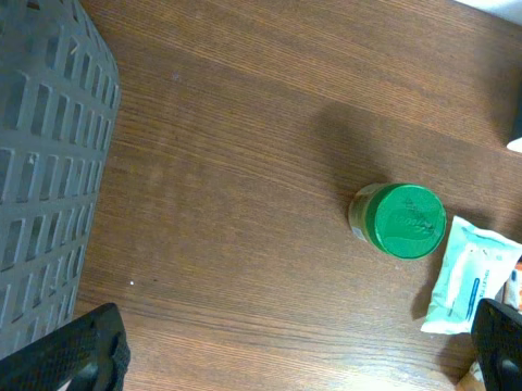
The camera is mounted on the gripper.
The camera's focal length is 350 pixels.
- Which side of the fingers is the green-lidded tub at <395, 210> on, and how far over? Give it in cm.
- Right by 7.9 centimeters
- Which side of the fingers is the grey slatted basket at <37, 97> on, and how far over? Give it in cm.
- Left by 13.8 centimeters
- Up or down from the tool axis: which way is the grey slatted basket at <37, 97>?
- Up
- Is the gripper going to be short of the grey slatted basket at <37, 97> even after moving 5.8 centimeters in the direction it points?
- Yes
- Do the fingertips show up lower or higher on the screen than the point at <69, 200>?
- Lower
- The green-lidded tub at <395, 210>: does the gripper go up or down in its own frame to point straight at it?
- Down
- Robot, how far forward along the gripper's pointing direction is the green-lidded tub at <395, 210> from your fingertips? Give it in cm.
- 19.1 centimeters
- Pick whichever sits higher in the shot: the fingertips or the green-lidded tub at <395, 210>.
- The green-lidded tub at <395, 210>
